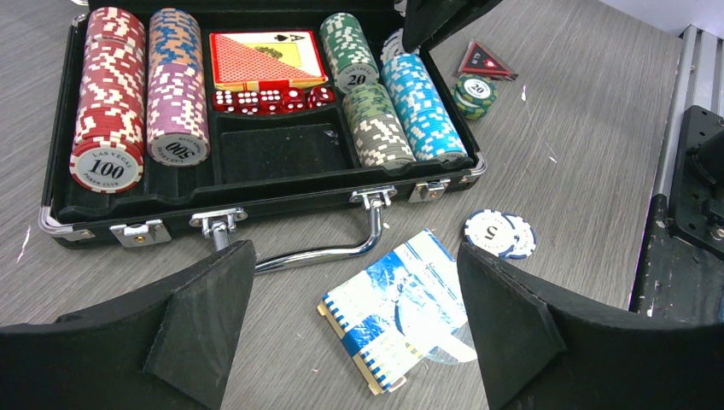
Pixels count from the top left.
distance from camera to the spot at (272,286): 0.246 meters
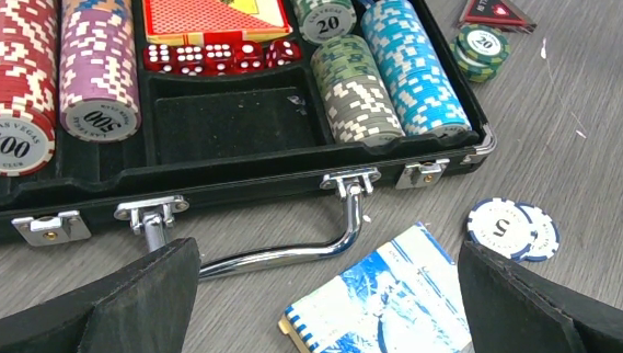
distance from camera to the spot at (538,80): 0.367 meters
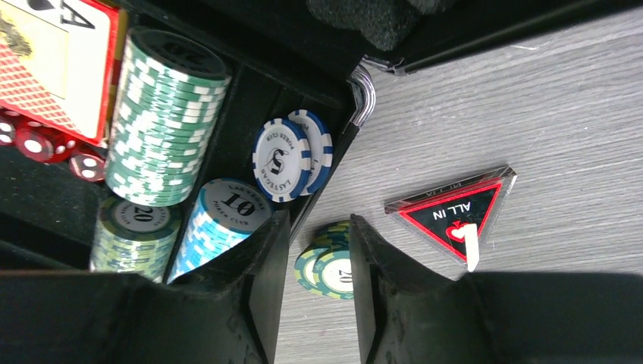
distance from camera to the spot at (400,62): 0.097 meters
